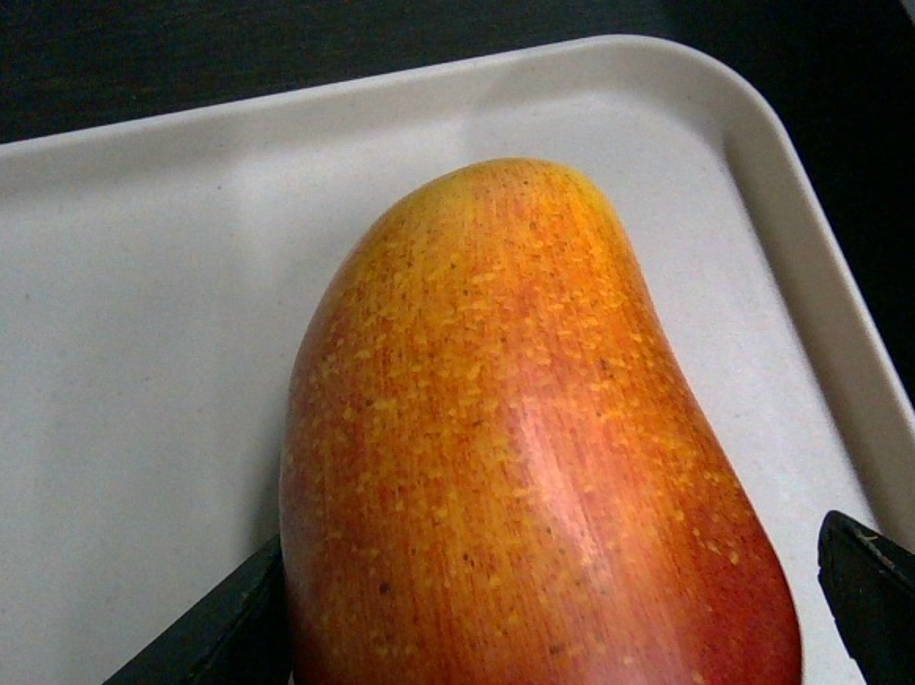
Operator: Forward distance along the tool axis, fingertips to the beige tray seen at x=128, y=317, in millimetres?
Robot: Estimated 42 millimetres.
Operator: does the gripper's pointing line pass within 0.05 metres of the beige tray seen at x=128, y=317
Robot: no
